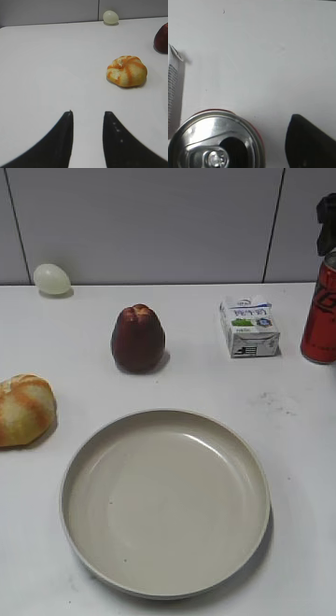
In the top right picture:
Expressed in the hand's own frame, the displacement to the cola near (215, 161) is 0.2 in left, 0.5 in down and 0.2 in back.
